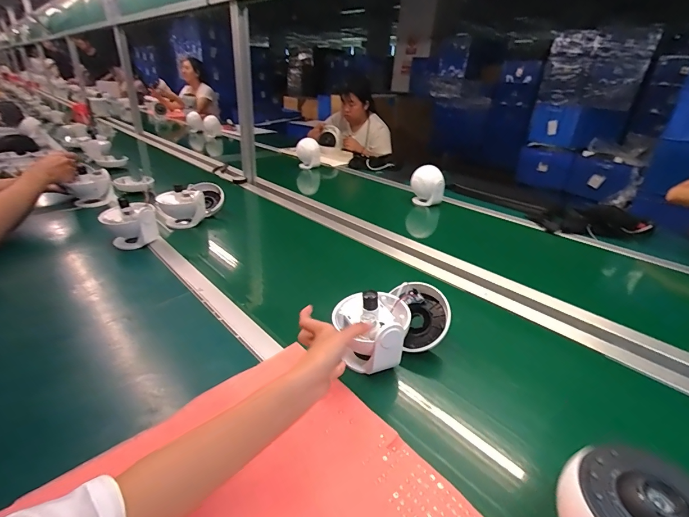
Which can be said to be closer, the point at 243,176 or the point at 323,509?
the point at 323,509

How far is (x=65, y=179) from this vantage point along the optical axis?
1.03 meters

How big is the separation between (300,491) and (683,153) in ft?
7.61

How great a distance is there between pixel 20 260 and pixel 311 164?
1.09 meters

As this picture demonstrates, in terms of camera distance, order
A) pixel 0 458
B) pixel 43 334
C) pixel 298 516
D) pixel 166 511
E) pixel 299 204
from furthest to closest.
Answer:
pixel 299 204
pixel 43 334
pixel 0 458
pixel 298 516
pixel 166 511

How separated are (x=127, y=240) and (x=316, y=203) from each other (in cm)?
54.0

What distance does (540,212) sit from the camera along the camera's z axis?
3.885 feet

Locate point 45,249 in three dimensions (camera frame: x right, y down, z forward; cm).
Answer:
(-76.7, -2.2, 90.1)

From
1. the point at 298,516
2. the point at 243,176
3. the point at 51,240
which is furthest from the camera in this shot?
the point at 243,176

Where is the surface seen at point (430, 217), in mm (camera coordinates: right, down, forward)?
(315, -149, 1283)

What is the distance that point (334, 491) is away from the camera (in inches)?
14.66

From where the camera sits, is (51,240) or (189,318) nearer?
(189,318)

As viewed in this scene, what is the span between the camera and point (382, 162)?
5.441 ft

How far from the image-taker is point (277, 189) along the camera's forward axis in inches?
50.78

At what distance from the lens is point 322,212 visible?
1124 mm

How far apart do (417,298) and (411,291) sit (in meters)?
0.02

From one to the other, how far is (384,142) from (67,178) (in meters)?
1.57

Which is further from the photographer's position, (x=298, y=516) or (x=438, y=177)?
(x=438, y=177)

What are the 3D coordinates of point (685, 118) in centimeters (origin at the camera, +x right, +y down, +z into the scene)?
(163.5, -67.2, 168.4)

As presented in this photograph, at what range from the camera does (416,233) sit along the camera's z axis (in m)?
1.32

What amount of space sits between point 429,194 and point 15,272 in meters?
1.15

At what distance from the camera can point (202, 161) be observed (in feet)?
5.29

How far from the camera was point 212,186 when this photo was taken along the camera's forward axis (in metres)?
1.06
